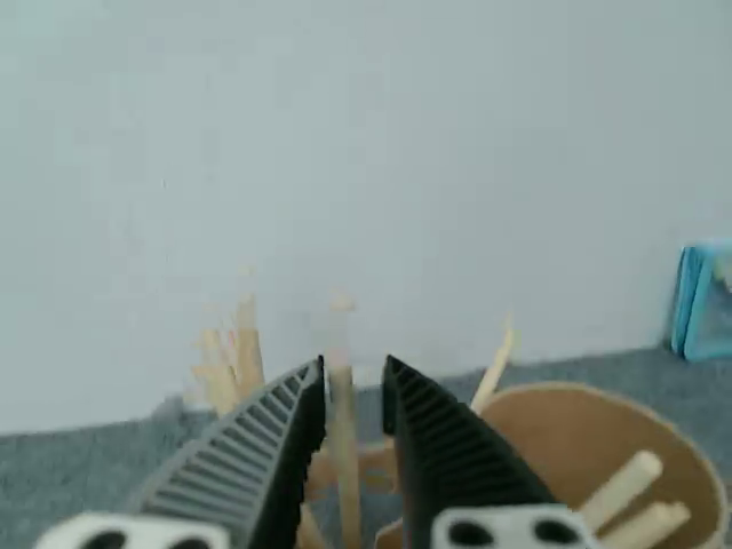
[request] Who is nearer to the camera, the surface at (504, 48) or the surface at (119, 410)? Reply in plain English.
[reply] That's the surface at (504, 48).
[request] Who is nearer to the camera, the surface at (345, 182) or the surface at (661, 232)? Reply in plain English.
[reply] That's the surface at (345, 182).
[request] Depth of the surface at (356, 236) from the viewer? Reply in plain English.
[reply] Depth: 0.400 meters.
